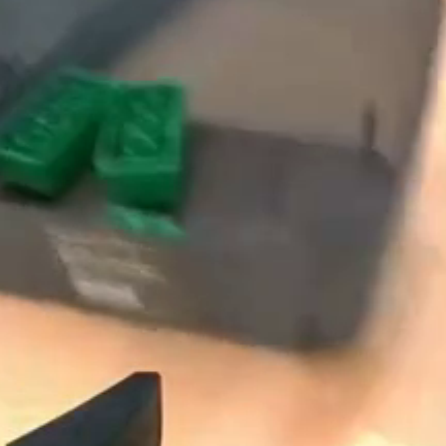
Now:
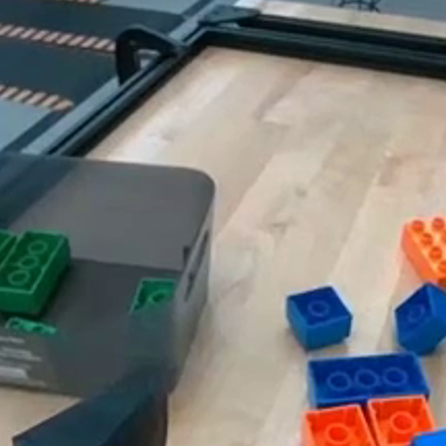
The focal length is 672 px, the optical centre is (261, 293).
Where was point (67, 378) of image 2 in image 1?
[198, 307]
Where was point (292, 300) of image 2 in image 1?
out of view
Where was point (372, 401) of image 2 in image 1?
out of view
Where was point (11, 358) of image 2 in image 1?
[111, 271]
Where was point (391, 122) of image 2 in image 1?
out of view
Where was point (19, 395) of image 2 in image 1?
[124, 327]
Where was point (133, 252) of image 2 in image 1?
[287, 116]
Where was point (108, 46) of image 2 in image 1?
out of view
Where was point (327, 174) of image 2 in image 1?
out of view
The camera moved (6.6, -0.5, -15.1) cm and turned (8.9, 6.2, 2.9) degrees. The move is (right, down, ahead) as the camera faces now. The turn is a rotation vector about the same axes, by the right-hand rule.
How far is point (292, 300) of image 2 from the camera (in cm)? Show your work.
Same point in image 1: out of view, so can't triangulate
Estimated depth ≈ 42.8 cm
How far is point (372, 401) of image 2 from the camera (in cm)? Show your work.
Same point in image 1: out of view, so can't triangulate
Estimated depth ≈ 36.5 cm
